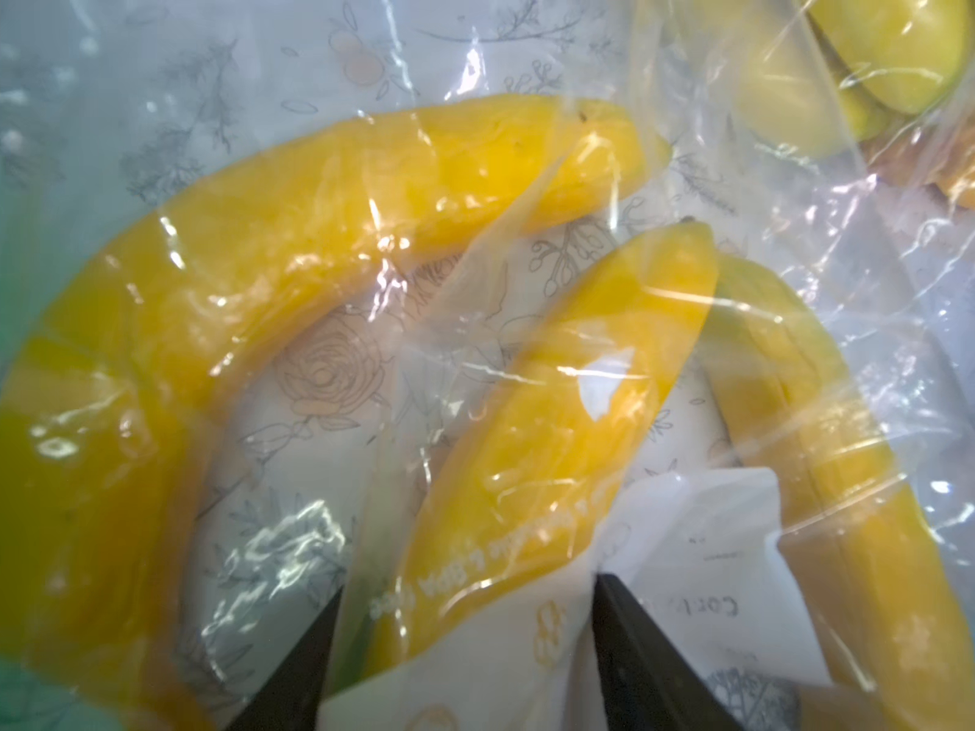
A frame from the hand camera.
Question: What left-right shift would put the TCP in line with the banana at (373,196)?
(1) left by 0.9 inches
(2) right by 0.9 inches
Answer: (1) left by 0.9 inches

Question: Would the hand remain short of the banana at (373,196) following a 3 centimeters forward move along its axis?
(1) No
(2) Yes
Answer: (2) Yes

